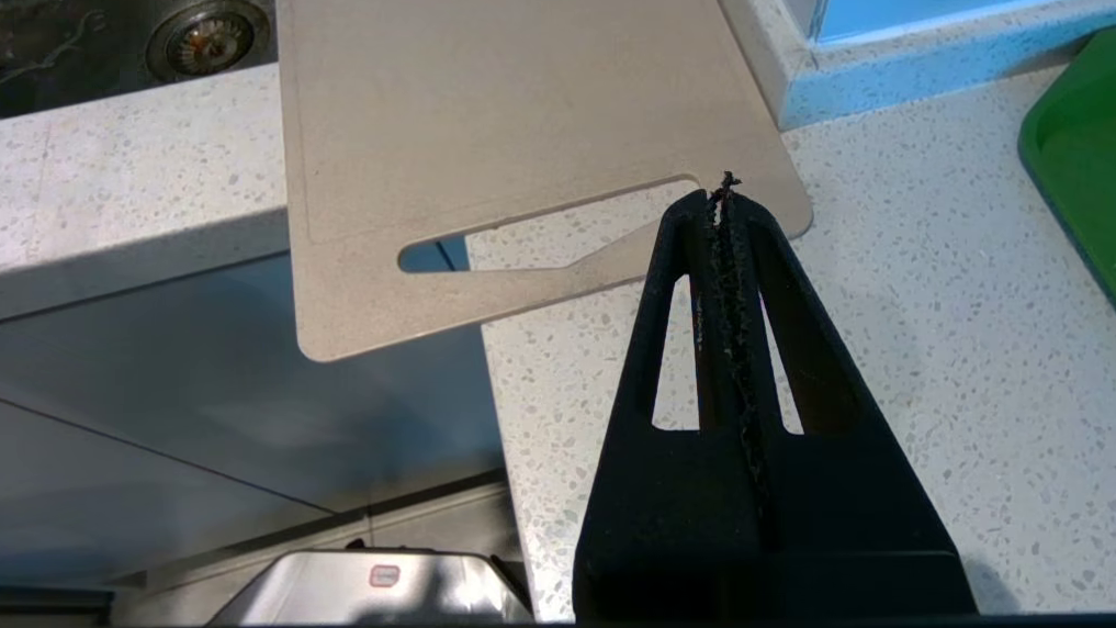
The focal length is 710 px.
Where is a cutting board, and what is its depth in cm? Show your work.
Position in the image: (517, 82)
Edges: (283, 114), (715, 3)
Size in the image = sqrt((715 - 283)**2 + (114 - 3)**2) = 446 px
Actual size ~ 24.5 cm
Depth = focal length * actual size / size in the image = 710 * 24.5 / 446 = 39.0 cm
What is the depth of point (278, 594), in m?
0.86
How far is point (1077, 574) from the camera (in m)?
0.26
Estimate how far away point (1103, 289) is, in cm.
31.4
